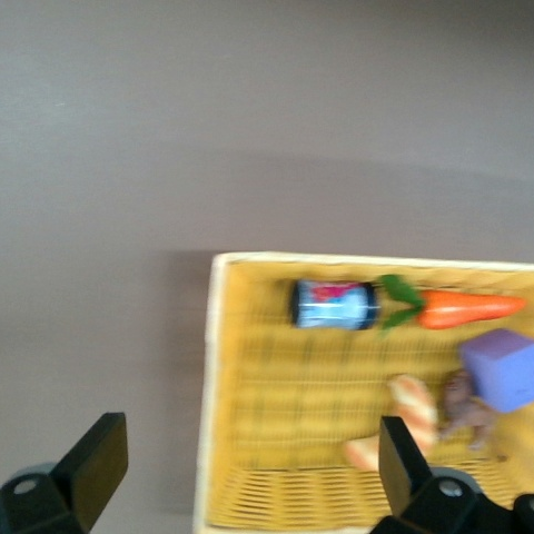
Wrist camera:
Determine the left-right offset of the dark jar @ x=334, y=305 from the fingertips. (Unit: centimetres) The lateral shift required before the jaws line up with the dark jar @ x=334, y=305 is 5.7 cm right.
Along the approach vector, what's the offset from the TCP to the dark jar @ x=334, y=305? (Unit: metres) The axial distance from the jaws to the dark jar @ x=334, y=305 is 0.237 m.
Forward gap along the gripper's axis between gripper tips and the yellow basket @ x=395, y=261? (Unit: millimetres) Moving straight along its axis, the tool tip reaches the level of the yellow basket @ x=395, y=261 after 231 mm.
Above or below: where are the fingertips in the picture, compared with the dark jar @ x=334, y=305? The fingertips appear below the dark jar @ x=334, y=305 in the picture.
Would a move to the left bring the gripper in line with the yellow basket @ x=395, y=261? no
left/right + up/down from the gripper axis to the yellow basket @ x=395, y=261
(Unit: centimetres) To line the gripper up with the yellow basket @ x=395, y=261 in its own frame, it should move 11.2 cm right and 3.9 cm up.
